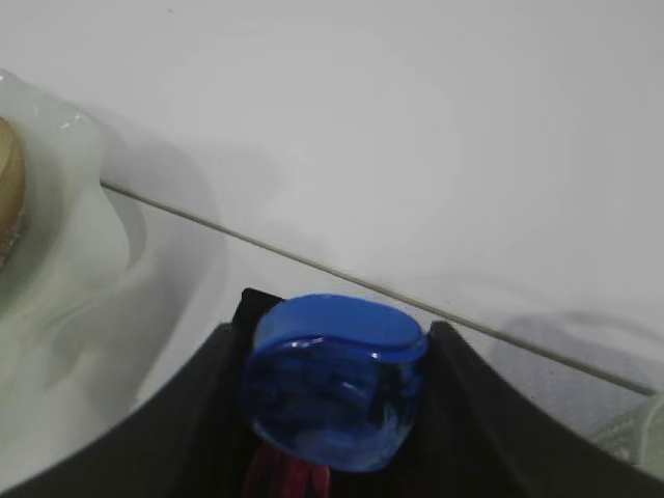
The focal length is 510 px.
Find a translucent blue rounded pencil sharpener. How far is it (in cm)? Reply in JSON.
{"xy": [334, 379], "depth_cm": 10.3}
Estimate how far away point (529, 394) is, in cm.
27.1
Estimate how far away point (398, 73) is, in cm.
38.6
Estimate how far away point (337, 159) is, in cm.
33.5
